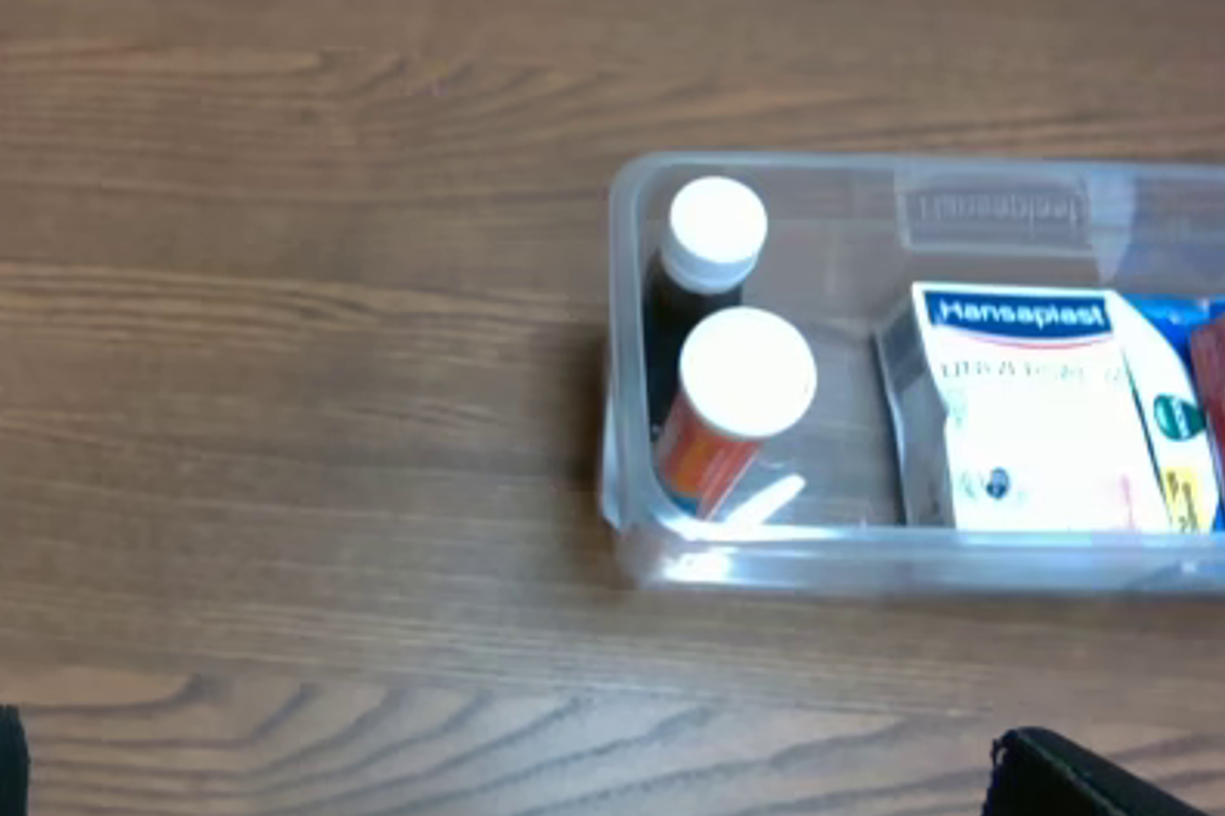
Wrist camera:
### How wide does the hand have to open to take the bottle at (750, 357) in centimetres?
2.7 cm

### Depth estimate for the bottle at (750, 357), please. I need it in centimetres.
25.4 cm

